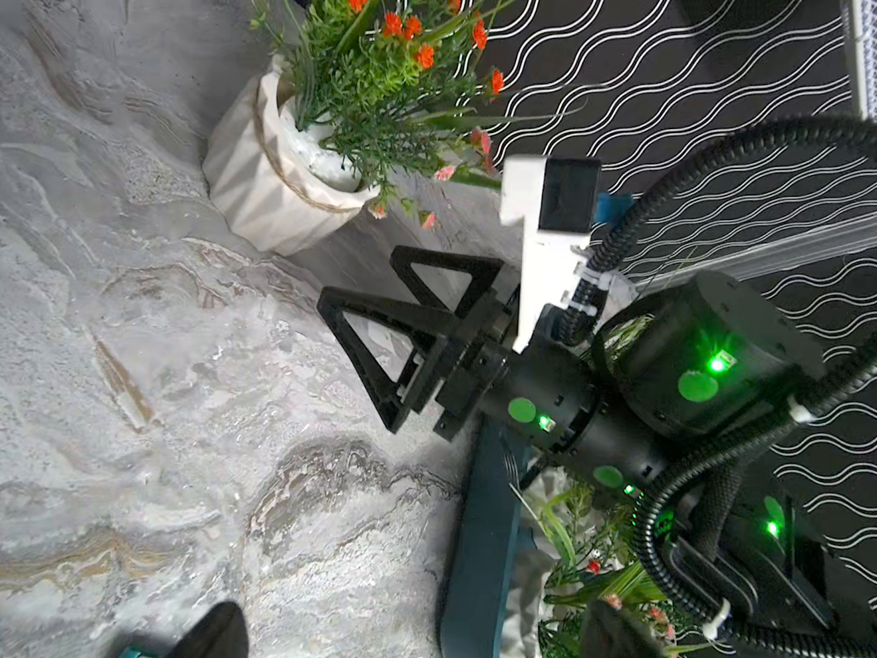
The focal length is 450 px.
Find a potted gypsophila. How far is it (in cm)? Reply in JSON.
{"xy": [357, 106], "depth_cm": 22.4}
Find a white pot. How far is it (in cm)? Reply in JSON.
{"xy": [277, 203], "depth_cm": 25.8}
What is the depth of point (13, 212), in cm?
21.4
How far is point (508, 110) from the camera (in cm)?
49.1
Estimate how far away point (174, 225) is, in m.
0.266
